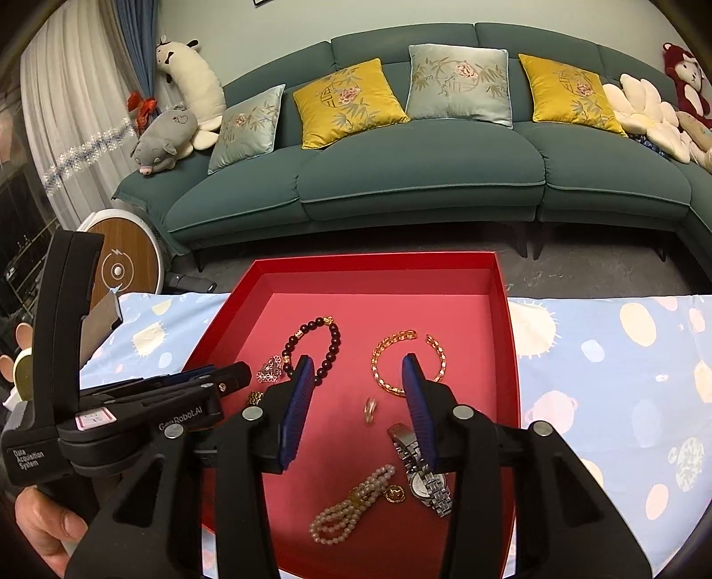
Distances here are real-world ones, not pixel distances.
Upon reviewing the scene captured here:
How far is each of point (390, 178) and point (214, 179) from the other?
792mm

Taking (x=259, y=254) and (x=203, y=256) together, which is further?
(x=203, y=256)

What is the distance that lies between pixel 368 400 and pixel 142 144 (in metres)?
1.365

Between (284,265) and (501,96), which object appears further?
(501,96)

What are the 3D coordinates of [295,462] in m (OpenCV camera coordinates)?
(-0.044, 0.124, 0.164)

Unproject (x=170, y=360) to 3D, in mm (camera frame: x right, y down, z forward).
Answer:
(-226, 87, 269)

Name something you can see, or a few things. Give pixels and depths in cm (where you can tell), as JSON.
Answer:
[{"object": "light blue patterned cloth", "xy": [623, 356]}, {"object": "green sofa", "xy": [401, 169], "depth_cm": 65.4}, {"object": "pearl bracelet", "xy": [352, 508]}, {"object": "red tray", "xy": [508, 348], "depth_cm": 15.1}, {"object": "dark bead bracelet", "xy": [334, 348]}, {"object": "gold bangle", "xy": [383, 383]}]

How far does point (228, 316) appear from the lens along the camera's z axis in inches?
9.52

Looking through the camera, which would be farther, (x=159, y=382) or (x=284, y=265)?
(x=284, y=265)

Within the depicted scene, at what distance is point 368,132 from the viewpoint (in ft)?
2.813

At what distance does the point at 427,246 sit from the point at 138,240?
3.944 feet

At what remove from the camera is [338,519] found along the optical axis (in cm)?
12.2

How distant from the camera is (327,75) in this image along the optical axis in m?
1.038

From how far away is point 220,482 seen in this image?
1.84 inches

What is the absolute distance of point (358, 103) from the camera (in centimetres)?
87.3

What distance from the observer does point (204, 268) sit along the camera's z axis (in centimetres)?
126.5

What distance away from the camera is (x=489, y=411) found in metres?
0.159

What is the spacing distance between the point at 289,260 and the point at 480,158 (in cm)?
58.6
